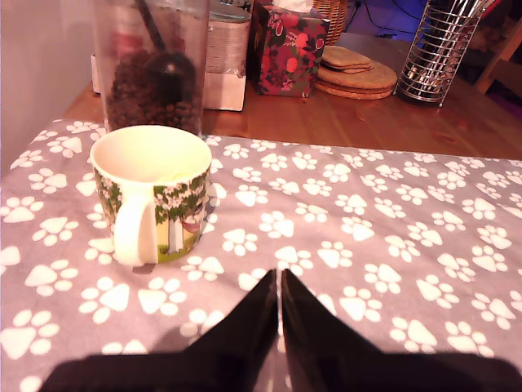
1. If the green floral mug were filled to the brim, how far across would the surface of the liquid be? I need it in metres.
0.08
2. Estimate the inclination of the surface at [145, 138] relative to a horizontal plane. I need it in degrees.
81
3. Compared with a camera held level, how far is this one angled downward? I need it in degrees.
36
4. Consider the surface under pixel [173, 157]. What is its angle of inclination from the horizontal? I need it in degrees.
86
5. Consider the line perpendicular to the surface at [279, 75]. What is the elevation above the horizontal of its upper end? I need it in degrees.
3
